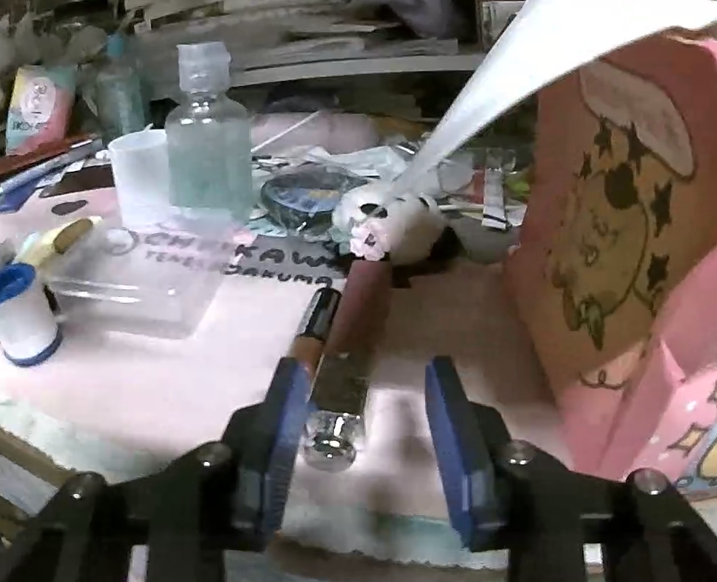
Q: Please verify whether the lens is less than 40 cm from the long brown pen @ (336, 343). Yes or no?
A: yes
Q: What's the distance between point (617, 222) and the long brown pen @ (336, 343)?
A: 98 mm or so.
